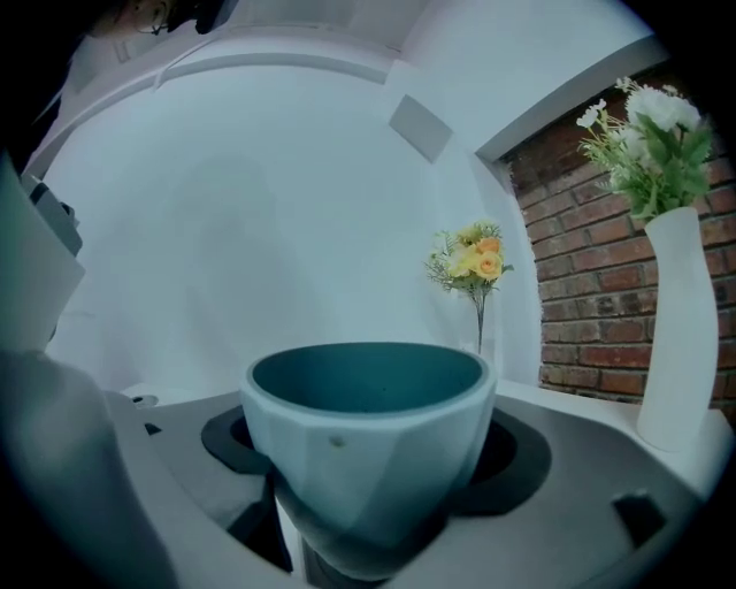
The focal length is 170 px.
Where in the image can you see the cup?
(369, 391)

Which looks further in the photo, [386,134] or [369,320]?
[386,134]

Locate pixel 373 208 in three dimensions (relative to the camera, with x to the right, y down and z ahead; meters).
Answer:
(0.012, -0.230, 0.432)

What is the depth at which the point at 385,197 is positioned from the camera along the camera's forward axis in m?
0.451

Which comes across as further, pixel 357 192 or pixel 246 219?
pixel 357 192

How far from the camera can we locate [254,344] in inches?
12.00

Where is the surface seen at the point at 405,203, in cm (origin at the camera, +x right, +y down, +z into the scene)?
(10.9, -27.4, 47.2)

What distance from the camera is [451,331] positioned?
1.537 ft

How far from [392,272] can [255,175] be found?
425 mm

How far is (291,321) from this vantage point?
33.6 centimetres

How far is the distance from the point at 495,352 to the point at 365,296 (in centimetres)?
31.4

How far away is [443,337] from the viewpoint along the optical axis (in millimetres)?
458

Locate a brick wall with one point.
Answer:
[576,287]

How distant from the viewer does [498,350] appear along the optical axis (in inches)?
12.56

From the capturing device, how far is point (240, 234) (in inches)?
12.41

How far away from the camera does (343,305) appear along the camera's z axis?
376mm

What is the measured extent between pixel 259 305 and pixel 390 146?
0.635m

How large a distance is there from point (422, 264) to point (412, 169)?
0.342 m

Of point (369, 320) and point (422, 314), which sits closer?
point (369, 320)
